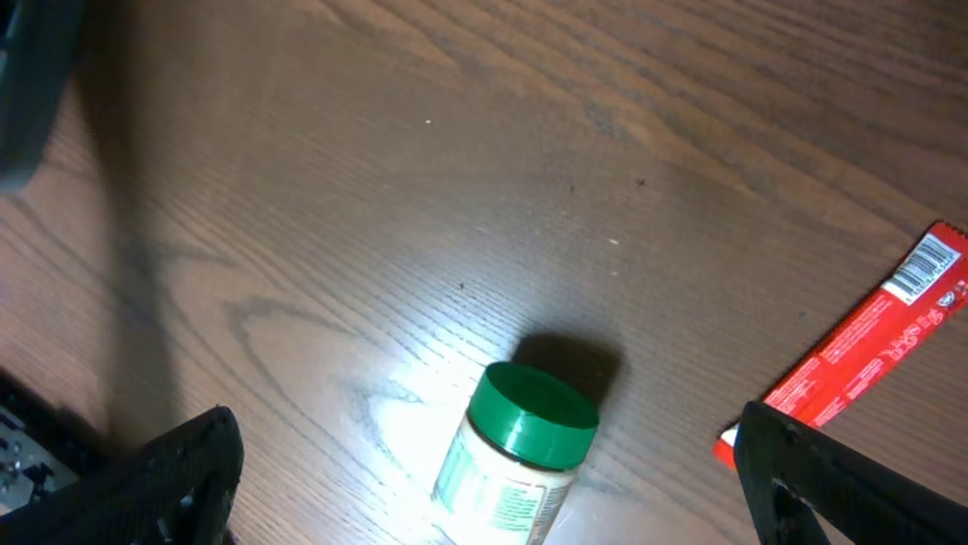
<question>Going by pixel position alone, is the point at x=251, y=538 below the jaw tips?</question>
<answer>Yes.</answer>
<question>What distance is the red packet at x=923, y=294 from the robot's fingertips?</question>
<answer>The gap is 9.9 in.</answer>
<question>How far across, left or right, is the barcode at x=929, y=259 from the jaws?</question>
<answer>Approximately 8.4 in to the right.</answer>
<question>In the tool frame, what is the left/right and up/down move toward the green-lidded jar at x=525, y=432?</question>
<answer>You'd move 0.8 in to the right and 3.7 in down.</answer>
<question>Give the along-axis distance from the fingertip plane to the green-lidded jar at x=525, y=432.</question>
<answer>Approx. 4.2 in.</answer>
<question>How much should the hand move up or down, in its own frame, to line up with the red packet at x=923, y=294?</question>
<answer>For the arm to point straight at the red packet at x=923, y=294, its up/down shift in the gripper's frame is 1.4 in down.</answer>
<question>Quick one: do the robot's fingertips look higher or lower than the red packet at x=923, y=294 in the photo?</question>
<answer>The robot's fingertips are lower in the photo.</answer>
